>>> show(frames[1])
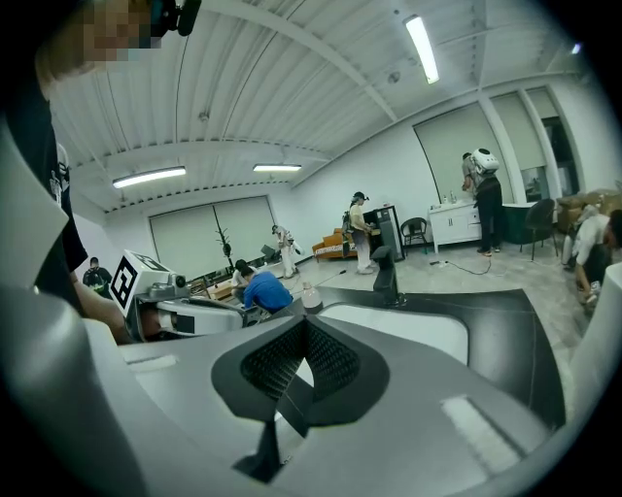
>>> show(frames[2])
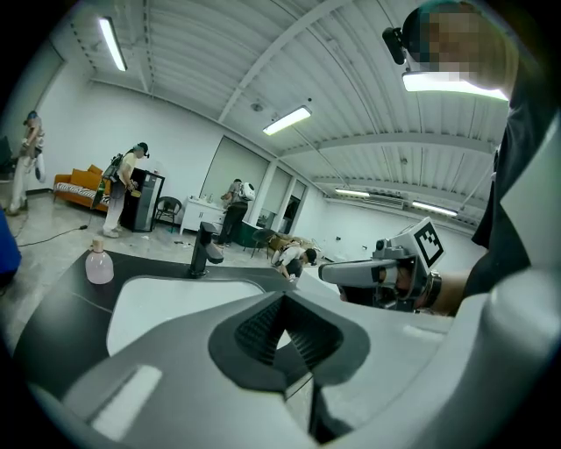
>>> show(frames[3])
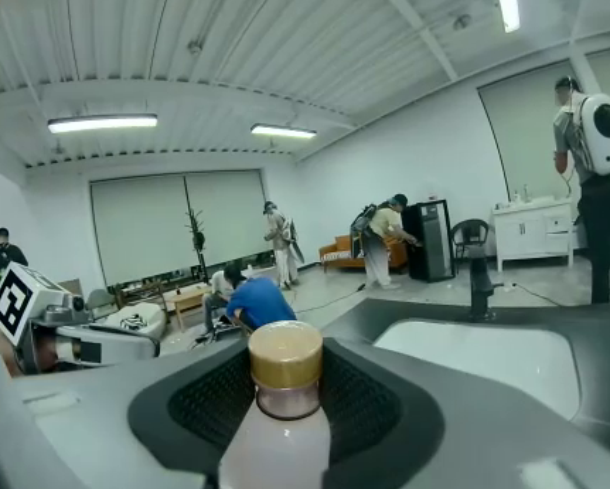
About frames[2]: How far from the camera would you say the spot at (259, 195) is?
The depth of the spot at (259, 195) is 12.5 ft.

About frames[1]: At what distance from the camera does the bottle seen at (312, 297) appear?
The bottle seen at (312, 297) appears at a camera distance of 1.8 ft.

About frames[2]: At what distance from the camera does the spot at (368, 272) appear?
Measured from the camera, the spot at (368, 272) is 0.5 ft away.

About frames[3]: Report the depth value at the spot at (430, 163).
Relative to the camera, the spot at (430, 163) sits at a depth of 9.9 ft.

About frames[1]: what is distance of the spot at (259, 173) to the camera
The spot at (259, 173) lies at roughly 11.8 ft from the camera.

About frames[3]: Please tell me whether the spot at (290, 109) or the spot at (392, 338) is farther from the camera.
Of the two, the spot at (290, 109) and the spot at (392, 338), the farther is the spot at (290, 109).

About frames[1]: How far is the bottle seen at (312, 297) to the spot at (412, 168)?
In the real scene, the bottle seen at (312, 297) and the spot at (412, 168) are separated by 10.9 ft, point to point.

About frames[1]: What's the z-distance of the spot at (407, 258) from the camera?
The depth of the spot at (407, 258) is 8.0 ft.

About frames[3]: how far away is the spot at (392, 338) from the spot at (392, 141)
Between the spot at (392, 141) and the spot at (392, 338), the distance is 12.4 ft.

